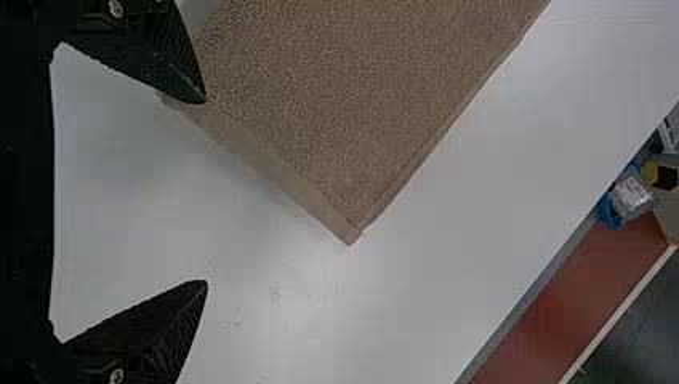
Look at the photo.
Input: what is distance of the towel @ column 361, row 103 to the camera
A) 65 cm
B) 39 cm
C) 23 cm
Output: C)
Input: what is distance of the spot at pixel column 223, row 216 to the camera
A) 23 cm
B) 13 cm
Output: A)
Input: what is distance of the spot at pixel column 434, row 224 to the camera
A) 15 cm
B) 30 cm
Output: B)
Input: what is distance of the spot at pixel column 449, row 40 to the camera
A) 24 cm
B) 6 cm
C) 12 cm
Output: A)
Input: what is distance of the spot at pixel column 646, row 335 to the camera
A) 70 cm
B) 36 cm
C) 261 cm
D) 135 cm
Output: C)
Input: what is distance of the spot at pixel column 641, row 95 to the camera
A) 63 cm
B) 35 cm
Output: B)
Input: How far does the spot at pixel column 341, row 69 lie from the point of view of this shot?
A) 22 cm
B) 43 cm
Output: A)
